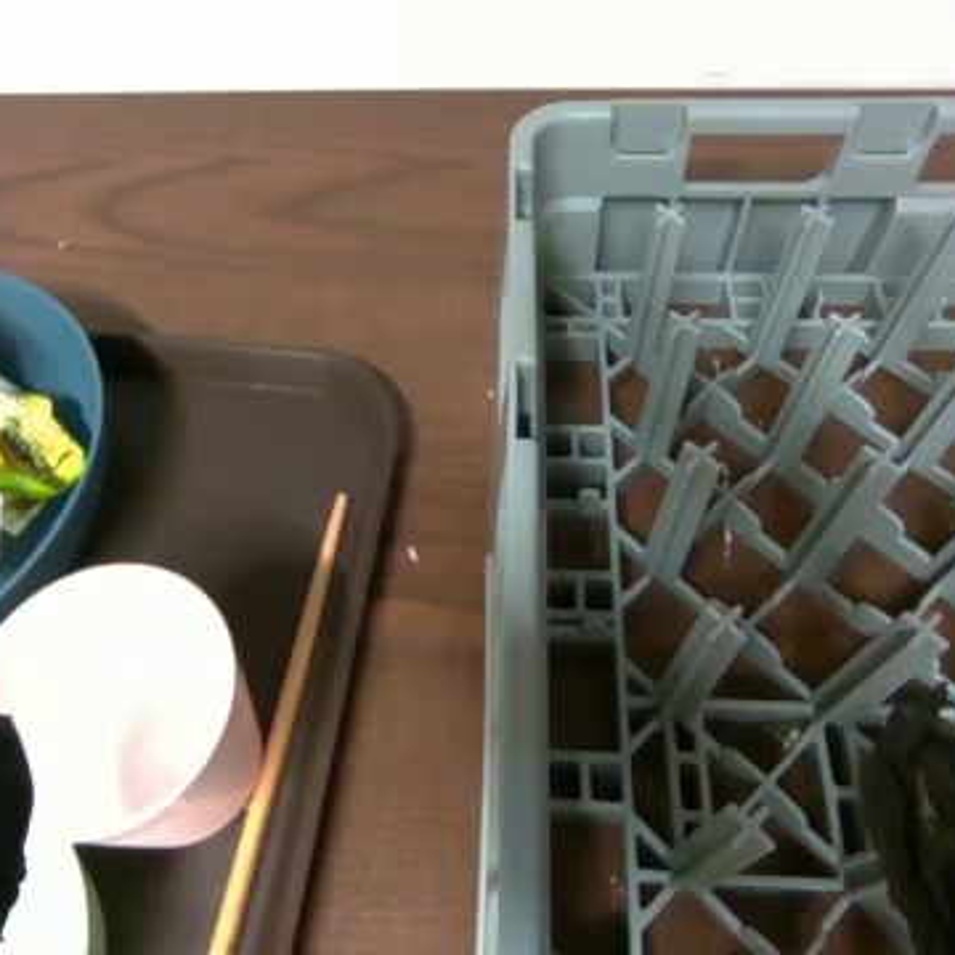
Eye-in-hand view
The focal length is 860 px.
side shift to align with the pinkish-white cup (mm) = left: 92
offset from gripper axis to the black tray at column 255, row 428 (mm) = left: 80; down: 70
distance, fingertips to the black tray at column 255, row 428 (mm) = 304
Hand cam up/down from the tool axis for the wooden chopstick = down
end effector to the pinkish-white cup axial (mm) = 124
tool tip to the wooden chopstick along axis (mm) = 118
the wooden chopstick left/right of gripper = left
